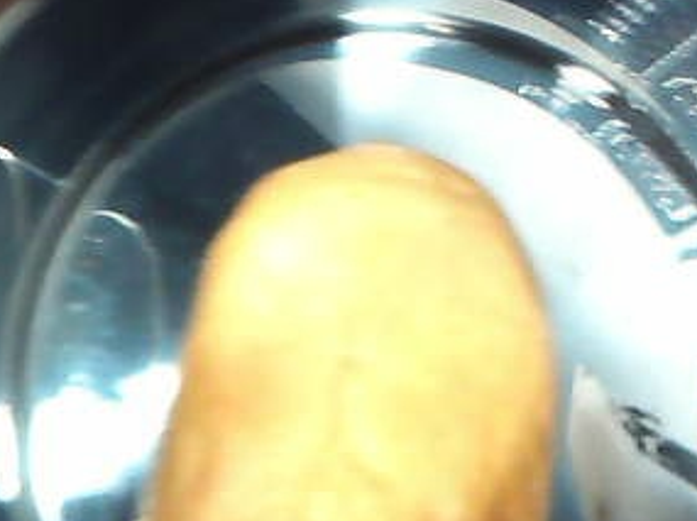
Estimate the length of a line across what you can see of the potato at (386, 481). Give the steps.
True span ~ 4.9 cm
Opposite edges: (154, 465), (549, 493)
Span in the image = sqrt((549 - 154)**2 + (493 - 465)**2) = 396 px
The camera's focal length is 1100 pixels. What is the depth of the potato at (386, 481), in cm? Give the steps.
Depth = focal length * true span / span in the image = 1100 * 4.9 / 396 = 13.6 cm
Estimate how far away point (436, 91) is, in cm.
21.8
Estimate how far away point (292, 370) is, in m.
0.130
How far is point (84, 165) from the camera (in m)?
0.208
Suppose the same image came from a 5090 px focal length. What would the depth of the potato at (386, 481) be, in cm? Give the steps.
Depth = focal length * true span / span in the image = 5090 * 4.9 / 396 = 63.0 cm
